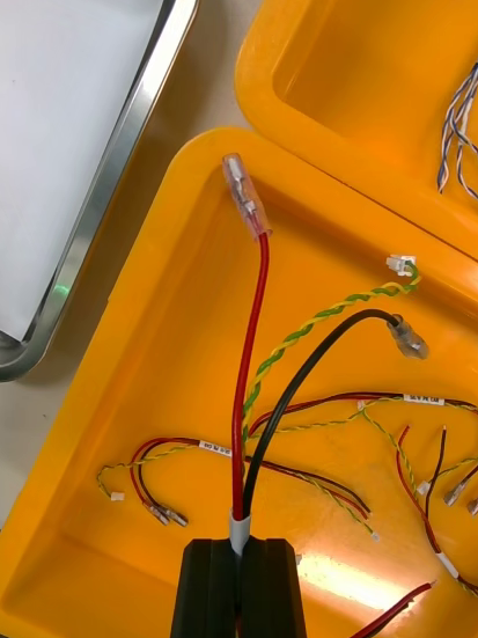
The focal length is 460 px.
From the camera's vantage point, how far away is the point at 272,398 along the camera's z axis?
28.2 centimetres

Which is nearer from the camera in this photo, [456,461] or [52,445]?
[52,445]

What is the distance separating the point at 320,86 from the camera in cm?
24.1

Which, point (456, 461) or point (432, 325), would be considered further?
point (456, 461)

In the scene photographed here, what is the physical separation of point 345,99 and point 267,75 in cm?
7.8

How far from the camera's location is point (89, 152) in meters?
0.253

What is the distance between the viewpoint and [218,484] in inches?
11.78

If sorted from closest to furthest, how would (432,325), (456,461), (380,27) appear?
(380,27), (432,325), (456,461)

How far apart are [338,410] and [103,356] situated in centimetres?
14.7

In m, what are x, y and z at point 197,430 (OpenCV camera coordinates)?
(-0.027, 0.071, 0.290)

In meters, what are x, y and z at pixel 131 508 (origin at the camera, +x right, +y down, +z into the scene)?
(-0.074, 0.130, 0.308)

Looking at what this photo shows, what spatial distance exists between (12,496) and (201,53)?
1.011ft

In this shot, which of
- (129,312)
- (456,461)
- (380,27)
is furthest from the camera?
(456,461)

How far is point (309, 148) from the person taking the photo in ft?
0.613

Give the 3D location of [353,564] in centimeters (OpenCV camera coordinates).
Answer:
(7.9, 17.0, 30.9)

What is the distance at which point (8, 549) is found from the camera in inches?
9.61

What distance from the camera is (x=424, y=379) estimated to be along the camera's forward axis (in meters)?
0.274

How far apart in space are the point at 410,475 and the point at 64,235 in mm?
258

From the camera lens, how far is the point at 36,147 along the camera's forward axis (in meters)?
0.254

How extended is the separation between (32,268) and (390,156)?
0.212 m

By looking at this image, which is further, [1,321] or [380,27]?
[1,321]

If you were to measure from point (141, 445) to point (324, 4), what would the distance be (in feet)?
0.868

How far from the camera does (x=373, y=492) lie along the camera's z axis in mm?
294
